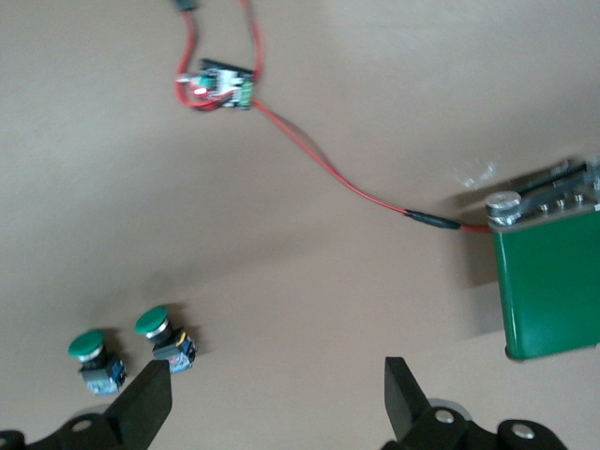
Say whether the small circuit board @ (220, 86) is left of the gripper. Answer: yep
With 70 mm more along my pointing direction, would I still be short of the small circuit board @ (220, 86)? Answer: yep
